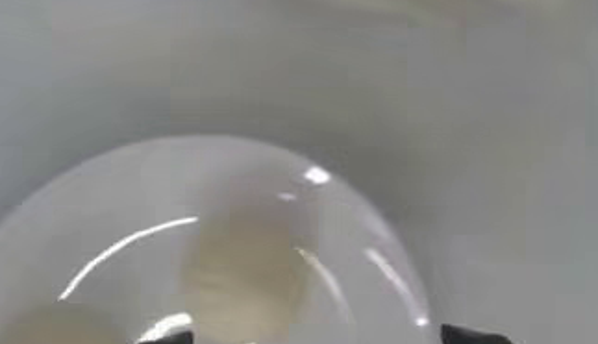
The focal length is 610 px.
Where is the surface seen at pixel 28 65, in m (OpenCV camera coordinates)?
(-0.156, -0.061, 0.353)

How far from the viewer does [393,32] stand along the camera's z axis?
0.426m

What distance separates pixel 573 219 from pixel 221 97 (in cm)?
28.6

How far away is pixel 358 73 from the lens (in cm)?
41.7

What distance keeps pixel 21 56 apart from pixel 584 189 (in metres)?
0.407

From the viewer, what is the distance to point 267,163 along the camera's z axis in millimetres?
376

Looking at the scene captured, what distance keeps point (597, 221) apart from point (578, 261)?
0.117 feet

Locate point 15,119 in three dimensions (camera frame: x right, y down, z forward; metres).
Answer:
(-0.163, -0.030, 0.350)

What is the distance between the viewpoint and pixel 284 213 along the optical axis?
15.27 inches

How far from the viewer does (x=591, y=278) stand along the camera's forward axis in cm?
47.5

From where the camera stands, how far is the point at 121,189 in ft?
1.154

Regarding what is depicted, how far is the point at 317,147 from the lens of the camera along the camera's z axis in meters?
0.407

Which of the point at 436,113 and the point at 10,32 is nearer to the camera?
the point at 10,32

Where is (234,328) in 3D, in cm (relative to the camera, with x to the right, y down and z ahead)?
(-4.1, 10.0, 38.3)

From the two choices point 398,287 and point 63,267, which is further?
point 398,287

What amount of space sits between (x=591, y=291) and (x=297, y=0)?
0.317 meters

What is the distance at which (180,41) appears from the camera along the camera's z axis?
14.99 inches

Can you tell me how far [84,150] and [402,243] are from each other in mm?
219

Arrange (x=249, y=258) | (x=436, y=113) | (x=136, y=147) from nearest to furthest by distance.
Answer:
(x=136, y=147), (x=249, y=258), (x=436, y=113)

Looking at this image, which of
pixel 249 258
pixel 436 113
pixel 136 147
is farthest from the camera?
pixel 436 113

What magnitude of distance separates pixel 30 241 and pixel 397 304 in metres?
0.231

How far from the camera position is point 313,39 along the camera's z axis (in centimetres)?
40.8

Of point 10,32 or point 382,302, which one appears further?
point 382,302
